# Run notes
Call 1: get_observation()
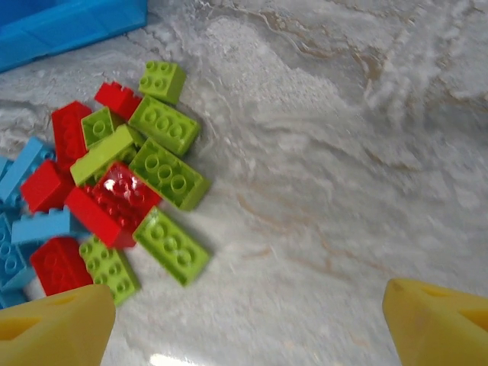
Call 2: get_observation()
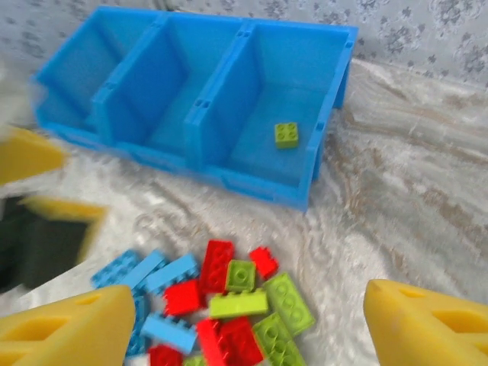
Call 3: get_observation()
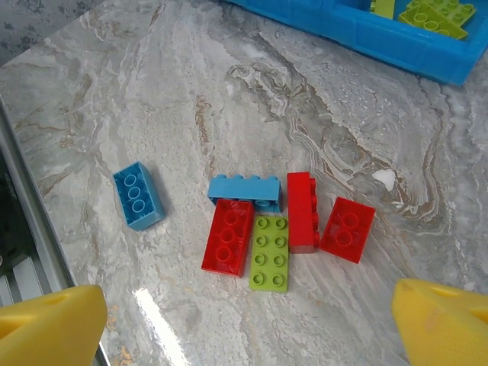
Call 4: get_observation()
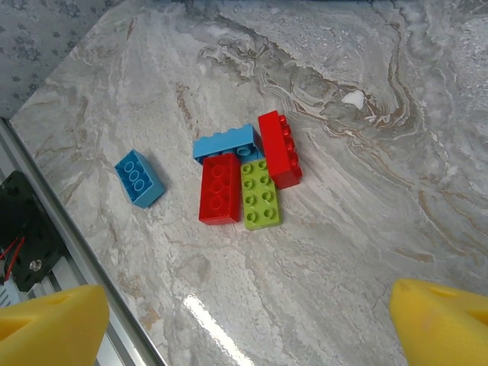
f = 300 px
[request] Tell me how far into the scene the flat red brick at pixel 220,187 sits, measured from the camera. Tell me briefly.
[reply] About 283 mm from the camera.
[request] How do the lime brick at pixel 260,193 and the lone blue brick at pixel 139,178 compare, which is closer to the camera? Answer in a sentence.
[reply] It's the lime brick.
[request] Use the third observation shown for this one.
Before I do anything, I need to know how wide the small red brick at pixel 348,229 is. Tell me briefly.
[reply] Maybe 32 mm.
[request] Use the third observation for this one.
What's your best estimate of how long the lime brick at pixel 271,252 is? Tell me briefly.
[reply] Probably 64 mm.
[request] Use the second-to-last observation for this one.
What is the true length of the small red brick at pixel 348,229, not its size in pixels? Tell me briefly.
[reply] 46 mm.
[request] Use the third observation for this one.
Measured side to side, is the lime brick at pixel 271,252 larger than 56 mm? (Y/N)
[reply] N
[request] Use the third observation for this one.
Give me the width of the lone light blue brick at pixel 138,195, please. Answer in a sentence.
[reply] I'd say 35 mm.
